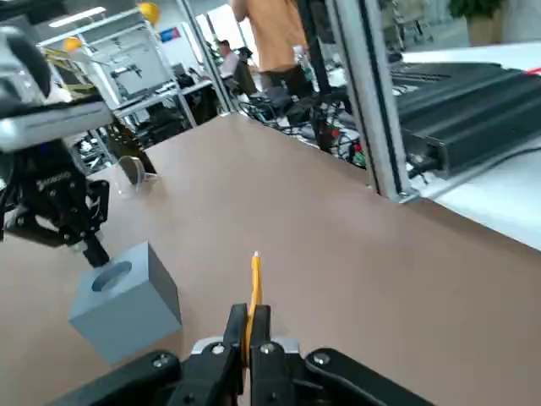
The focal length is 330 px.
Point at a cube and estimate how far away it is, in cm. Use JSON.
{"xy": [125, 301], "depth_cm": 34.2}
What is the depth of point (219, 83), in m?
1.43
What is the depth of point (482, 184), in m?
0.42
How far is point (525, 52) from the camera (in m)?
0.81
